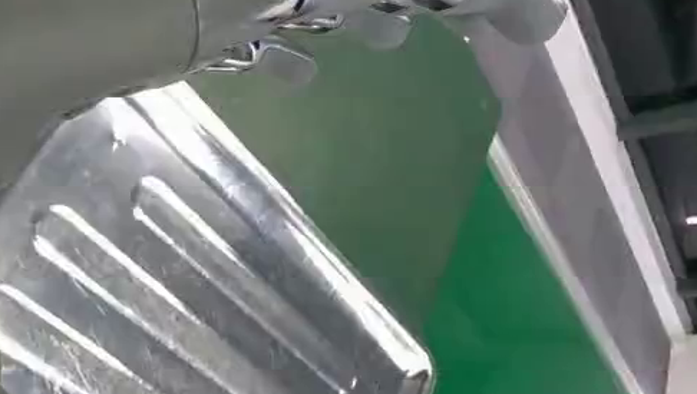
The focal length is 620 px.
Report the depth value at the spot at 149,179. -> About 29.9 centimetres.
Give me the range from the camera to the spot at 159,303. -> About 29.2 centimetres.
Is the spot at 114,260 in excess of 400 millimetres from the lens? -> No.
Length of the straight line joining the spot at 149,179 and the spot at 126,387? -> About 10.0 centimetres.
